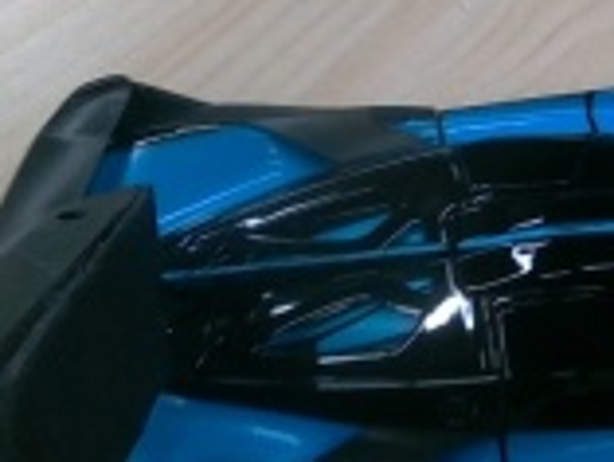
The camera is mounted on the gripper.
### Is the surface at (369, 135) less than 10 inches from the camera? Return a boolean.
True

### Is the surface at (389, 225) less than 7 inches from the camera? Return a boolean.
True

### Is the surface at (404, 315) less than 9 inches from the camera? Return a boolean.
True

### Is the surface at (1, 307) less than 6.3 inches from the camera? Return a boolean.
True

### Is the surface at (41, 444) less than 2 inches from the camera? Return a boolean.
False

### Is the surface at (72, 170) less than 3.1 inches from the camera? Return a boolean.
False

